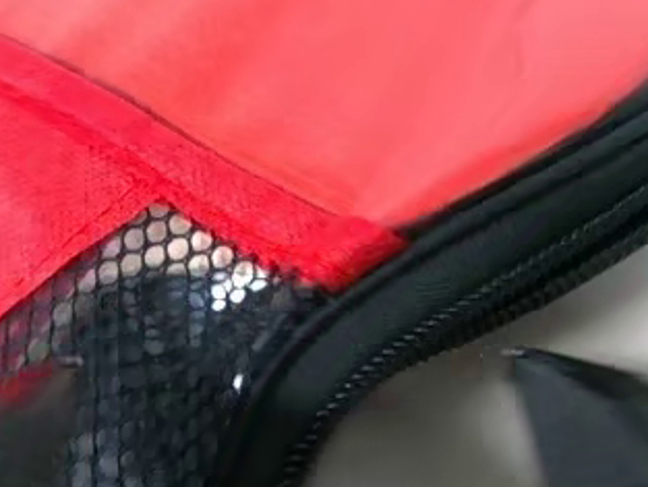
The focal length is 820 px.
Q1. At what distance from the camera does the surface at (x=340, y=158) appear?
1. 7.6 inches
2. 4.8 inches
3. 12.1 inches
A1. 2.

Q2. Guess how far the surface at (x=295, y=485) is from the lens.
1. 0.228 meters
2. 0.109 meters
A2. 2.

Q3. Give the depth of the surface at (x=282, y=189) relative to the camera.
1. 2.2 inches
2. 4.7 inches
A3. 2.

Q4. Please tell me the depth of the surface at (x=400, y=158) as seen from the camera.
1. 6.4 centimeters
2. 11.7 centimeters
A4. 2.

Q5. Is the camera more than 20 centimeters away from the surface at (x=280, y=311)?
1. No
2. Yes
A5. 1.

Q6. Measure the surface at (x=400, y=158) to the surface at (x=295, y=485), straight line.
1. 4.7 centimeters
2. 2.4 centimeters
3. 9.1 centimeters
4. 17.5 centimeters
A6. 1.

